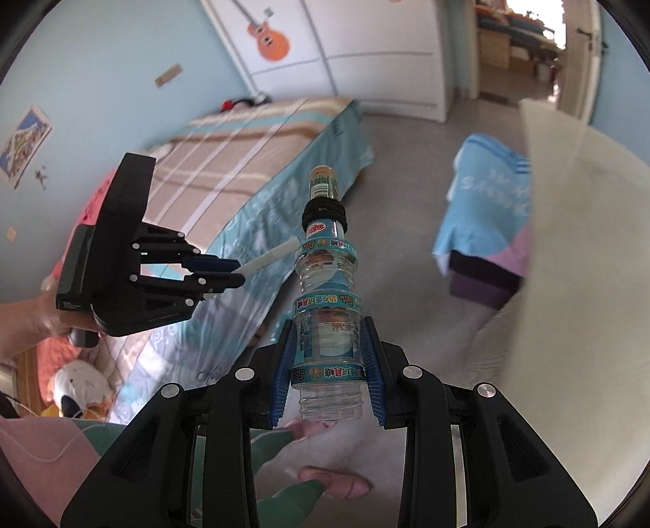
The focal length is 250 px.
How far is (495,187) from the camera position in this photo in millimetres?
539

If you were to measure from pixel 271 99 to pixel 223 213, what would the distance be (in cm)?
175.1

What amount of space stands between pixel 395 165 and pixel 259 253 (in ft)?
3.019

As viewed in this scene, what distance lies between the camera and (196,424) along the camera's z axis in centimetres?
6.1

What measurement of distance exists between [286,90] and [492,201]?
6.442 ft

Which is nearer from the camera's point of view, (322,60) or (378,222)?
(378,222)

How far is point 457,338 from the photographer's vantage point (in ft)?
2.553

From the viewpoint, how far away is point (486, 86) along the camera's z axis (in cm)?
153.7

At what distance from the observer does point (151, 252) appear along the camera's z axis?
0.197 metres

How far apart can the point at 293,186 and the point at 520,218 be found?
28.33 inches

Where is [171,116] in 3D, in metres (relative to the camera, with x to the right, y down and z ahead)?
(-1.225, -1.168, 1.455)

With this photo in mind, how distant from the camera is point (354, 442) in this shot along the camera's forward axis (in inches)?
28.00

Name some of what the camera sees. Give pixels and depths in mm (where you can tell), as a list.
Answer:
- bed [227, 162]: 961 mm
- white wardrobe [366, 47]
- pen [270, 256]
- clear plastic bottle [327, 280]

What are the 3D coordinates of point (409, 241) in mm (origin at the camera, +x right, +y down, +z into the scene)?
(362, -99, 1033)

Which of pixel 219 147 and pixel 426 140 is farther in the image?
pixel 426 140

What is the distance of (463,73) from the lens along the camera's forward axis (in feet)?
4.328

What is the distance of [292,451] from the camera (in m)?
0.748

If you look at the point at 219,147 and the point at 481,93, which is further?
the point at 481,93
